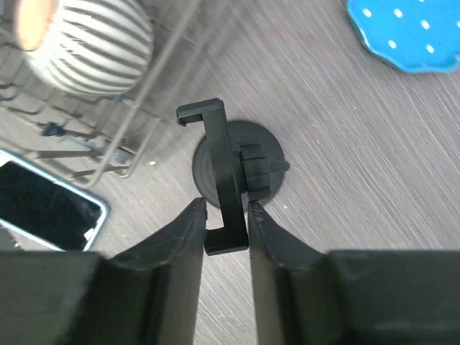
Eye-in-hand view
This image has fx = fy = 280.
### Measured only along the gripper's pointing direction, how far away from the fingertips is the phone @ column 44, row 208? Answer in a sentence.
The remaining forward travel before the fingers are even with the phone @ column 44, row 208 is 9.5 cm.

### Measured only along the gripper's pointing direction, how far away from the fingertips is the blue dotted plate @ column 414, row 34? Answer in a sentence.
The remaining forward travel before the fingers are even with the blue dotted plate @ column 414, row 34 is 26.5 cm.

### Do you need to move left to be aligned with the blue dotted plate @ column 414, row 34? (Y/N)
N

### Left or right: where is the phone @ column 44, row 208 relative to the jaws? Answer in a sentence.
With the gripper as reference, the phone @ column 44, row 208 sits to the left.

